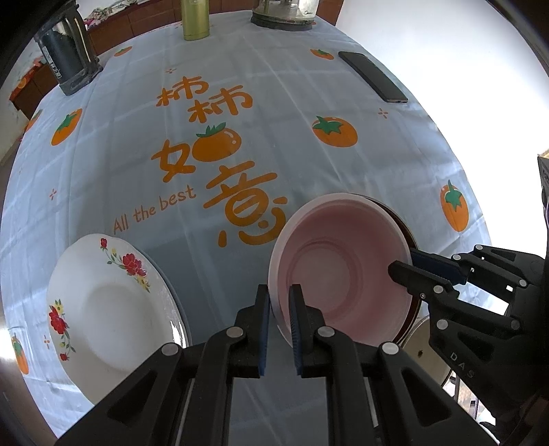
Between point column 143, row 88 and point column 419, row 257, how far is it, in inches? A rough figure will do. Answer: around 17 in
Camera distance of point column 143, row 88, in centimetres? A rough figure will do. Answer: around 23 cm
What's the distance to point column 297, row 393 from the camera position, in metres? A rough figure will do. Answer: around 0.17 m
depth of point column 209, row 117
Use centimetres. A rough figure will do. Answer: around 22 cm
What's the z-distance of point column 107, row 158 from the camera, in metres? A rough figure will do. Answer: around 0.20 m
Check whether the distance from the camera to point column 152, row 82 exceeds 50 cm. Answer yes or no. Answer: no
